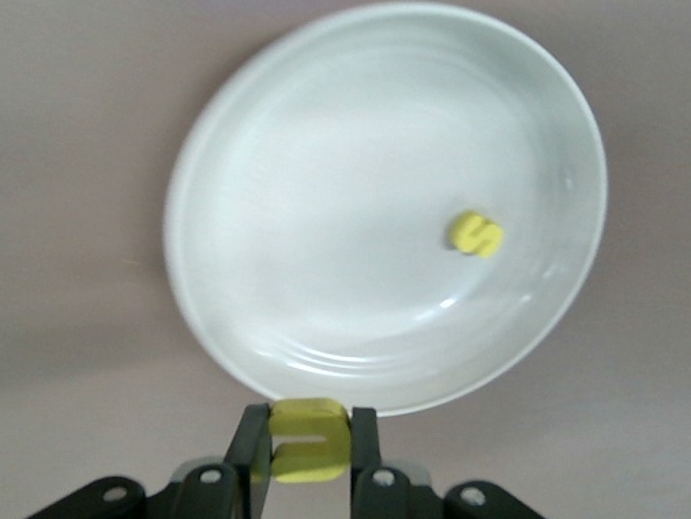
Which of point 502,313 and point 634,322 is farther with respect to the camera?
point 634,322

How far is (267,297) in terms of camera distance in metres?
0.25

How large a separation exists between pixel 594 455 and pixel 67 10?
1.294 feet

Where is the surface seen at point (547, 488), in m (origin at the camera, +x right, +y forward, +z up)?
(0.141, 0.368, -0.160)

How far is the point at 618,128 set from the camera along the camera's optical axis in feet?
0.83

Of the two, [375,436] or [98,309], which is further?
[98,309]

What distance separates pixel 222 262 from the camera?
0.779 feet

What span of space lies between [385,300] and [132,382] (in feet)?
0.44

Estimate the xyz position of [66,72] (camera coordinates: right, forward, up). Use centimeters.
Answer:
(-10.8, 20.0, 7.2)

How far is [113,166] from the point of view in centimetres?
21.9

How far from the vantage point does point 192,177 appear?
0.21 metres

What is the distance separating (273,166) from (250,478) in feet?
0.45

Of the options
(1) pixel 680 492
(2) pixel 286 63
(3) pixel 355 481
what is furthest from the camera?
(1) pixel 680 492

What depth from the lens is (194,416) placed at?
0.29 metres

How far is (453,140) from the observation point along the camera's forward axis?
235 millimetres

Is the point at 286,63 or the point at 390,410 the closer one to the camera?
the point at 286,63

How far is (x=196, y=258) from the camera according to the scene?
0.23 m

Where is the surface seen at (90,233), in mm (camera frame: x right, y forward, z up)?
(-112, 231, 11)

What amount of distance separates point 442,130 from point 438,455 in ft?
0.68

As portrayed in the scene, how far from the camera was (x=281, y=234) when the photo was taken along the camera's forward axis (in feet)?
0.79

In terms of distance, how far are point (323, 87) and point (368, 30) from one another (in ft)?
0.09

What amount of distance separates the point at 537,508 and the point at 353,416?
0.29m

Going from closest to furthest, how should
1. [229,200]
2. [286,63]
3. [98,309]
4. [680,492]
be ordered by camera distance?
[286,63] < [229,200] < [98,309] < [680,492]
